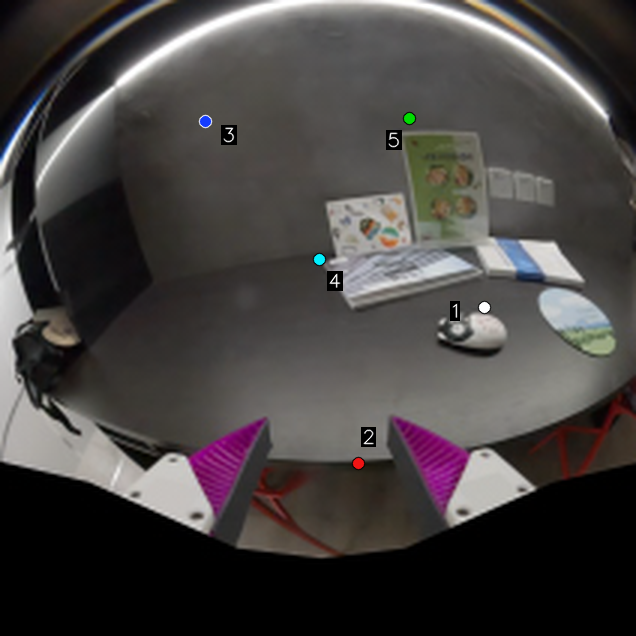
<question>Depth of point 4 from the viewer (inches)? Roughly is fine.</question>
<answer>28 in</answer>
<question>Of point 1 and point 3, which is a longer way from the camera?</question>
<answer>point 3</answer>
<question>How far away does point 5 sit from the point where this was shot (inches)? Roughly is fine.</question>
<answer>20 in</answer>
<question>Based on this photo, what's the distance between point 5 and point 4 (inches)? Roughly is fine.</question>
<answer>19 in</answer>
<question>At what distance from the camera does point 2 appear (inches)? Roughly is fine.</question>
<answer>9 in</answer>
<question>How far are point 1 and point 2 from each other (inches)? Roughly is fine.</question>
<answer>14 in</answer>
